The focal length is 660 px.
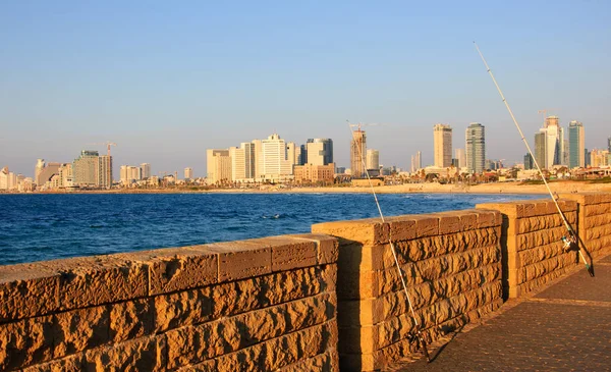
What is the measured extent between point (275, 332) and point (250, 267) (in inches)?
22.2

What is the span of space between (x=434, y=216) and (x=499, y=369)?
5.87 ft

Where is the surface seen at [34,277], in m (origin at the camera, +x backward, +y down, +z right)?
(-3.24, 0.45, -1.33)

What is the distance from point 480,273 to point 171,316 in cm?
481

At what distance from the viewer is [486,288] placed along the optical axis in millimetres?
7887

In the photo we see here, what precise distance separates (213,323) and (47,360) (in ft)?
3.64

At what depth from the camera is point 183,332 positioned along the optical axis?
3.96m

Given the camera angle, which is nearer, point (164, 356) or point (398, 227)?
point (164, 356)

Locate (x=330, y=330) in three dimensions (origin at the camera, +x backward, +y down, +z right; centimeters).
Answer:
(-515, 113, 19)

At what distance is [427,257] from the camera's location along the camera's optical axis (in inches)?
260

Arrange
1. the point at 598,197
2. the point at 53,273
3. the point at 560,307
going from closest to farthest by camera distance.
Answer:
the point at 53,273 → the point at 560,307 → the point at 598,197

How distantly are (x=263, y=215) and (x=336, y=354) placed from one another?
52.3m

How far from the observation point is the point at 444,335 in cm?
680

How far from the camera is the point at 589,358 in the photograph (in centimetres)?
589

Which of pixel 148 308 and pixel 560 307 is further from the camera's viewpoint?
pixel 560 307

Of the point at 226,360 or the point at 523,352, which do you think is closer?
the point at 226,360

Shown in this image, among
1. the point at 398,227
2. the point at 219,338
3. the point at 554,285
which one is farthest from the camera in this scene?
the point at 554,285

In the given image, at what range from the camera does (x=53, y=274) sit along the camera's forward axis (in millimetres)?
3322

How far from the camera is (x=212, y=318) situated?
416 cm

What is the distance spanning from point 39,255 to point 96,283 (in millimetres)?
26713

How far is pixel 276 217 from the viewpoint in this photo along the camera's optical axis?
52.2 metres

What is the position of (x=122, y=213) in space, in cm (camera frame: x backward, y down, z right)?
(-6681, 278, -1847)

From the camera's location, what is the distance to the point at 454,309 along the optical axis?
711 cm
